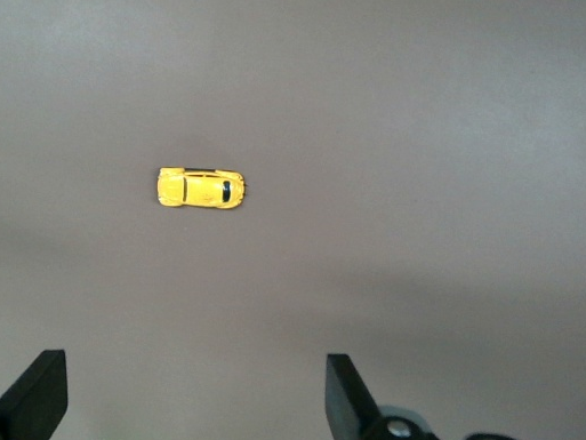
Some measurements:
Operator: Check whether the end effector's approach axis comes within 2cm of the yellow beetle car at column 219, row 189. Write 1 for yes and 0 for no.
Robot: 0
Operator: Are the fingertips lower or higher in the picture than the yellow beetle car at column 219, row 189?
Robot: lower
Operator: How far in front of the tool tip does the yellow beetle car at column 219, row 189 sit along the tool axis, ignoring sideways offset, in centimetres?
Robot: 36.4
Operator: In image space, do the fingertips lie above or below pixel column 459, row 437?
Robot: above
